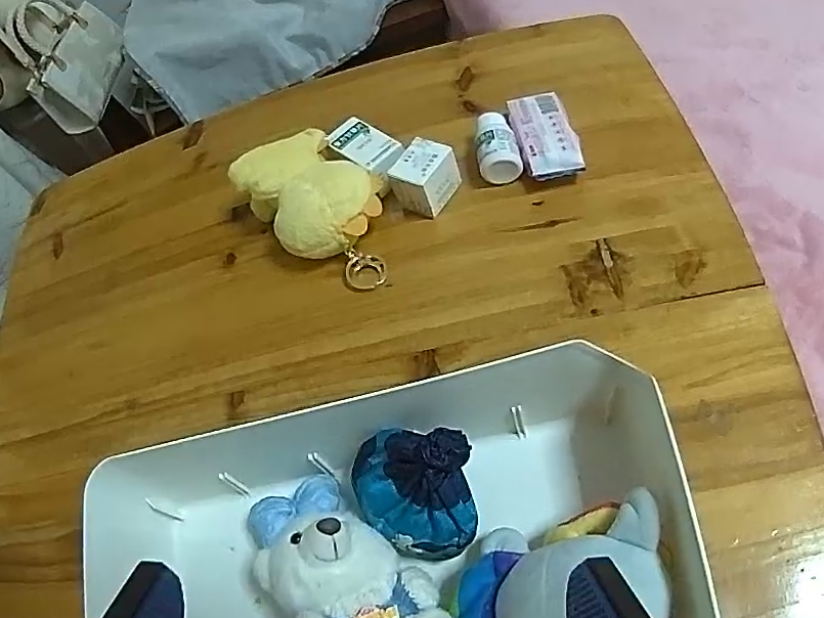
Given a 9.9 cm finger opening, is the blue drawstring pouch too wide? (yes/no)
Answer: no
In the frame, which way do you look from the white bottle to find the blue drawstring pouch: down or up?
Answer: down
